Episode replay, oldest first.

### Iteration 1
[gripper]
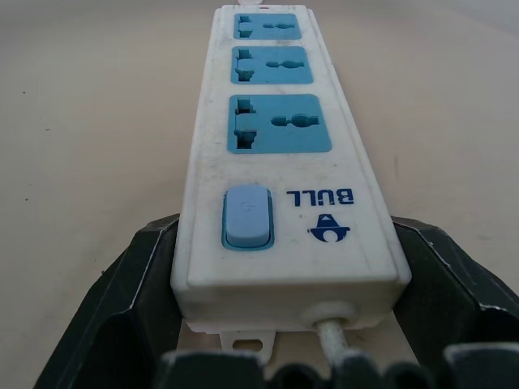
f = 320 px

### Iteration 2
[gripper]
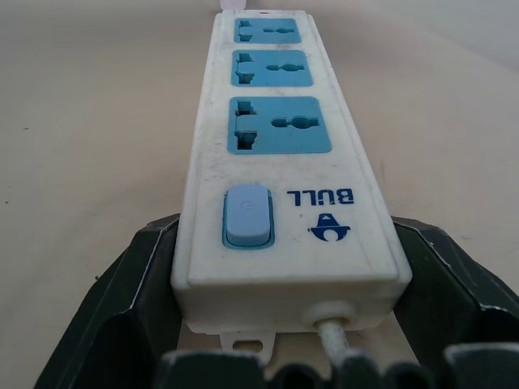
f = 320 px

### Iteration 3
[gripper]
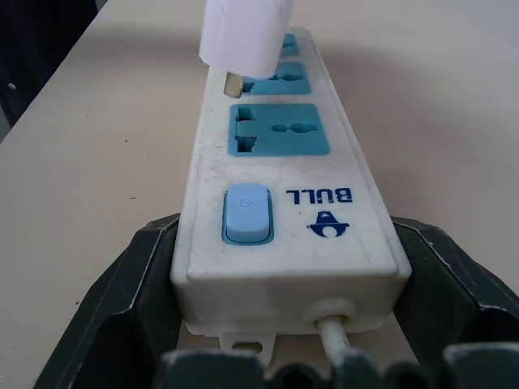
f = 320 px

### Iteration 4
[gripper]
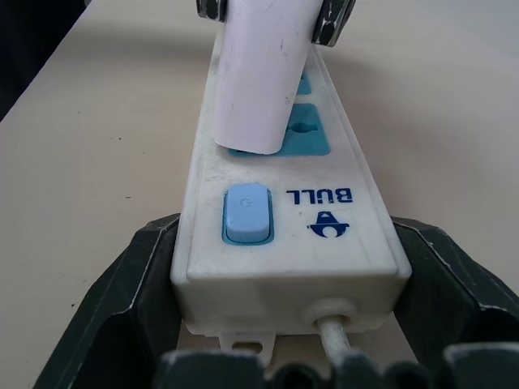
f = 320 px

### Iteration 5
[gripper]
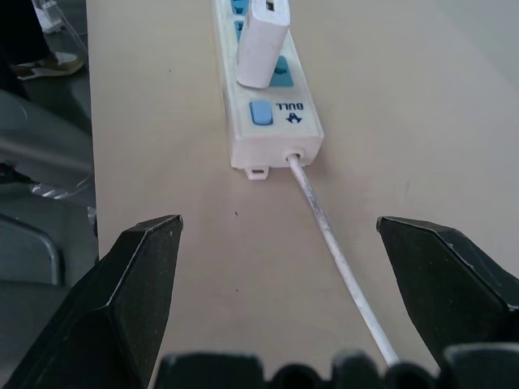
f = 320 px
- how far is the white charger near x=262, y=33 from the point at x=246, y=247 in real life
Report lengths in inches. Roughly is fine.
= 5
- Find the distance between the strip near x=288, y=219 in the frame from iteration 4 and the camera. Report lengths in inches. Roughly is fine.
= 3
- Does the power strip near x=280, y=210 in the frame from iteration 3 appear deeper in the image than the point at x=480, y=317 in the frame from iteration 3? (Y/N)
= Y
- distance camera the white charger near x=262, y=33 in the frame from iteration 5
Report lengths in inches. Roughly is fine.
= 7
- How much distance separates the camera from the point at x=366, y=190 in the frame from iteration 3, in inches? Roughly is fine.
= 3
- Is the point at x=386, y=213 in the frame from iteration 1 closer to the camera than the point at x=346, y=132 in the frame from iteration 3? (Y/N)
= Y
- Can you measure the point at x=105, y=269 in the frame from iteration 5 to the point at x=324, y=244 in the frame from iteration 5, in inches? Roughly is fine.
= 6
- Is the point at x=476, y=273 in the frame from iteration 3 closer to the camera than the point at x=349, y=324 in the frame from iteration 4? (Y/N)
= Y
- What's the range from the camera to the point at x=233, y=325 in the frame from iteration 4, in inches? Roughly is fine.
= 3
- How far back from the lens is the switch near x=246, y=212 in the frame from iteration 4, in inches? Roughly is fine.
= 3
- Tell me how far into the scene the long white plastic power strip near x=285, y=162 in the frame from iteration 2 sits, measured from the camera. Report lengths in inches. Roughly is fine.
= 4
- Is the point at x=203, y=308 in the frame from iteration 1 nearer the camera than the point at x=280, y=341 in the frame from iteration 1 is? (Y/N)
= Y
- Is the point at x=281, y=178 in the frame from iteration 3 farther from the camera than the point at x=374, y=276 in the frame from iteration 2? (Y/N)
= Y
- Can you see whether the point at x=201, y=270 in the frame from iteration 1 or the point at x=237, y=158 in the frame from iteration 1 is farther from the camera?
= point at x=237, y=158 in the frame from iteration 1
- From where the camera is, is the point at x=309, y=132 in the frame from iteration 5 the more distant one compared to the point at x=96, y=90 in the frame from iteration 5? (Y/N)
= N
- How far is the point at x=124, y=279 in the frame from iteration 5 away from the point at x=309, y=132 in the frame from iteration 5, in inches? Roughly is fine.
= 6
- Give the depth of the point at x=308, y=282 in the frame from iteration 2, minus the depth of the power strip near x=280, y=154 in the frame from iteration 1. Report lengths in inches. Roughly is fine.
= -1
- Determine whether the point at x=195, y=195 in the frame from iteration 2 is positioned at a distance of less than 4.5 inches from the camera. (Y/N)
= Y
